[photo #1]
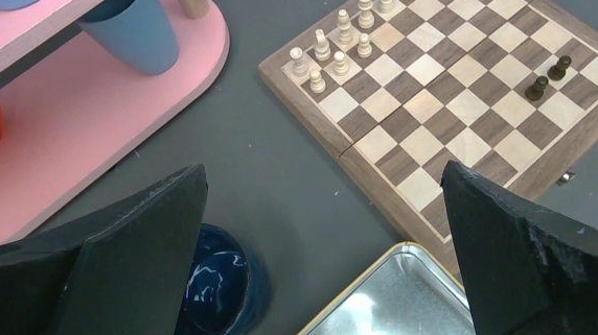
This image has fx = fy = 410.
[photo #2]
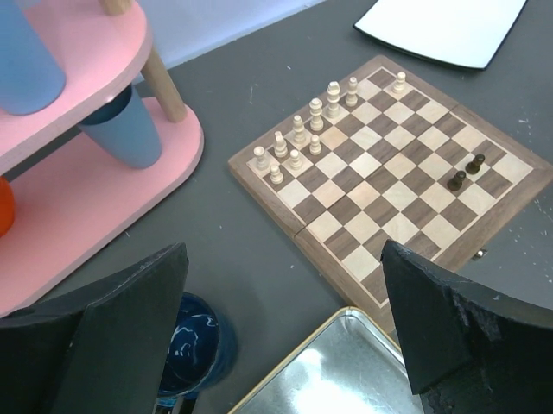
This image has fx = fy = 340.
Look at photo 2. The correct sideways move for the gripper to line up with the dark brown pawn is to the right.
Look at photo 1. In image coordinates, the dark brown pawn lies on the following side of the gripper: right.
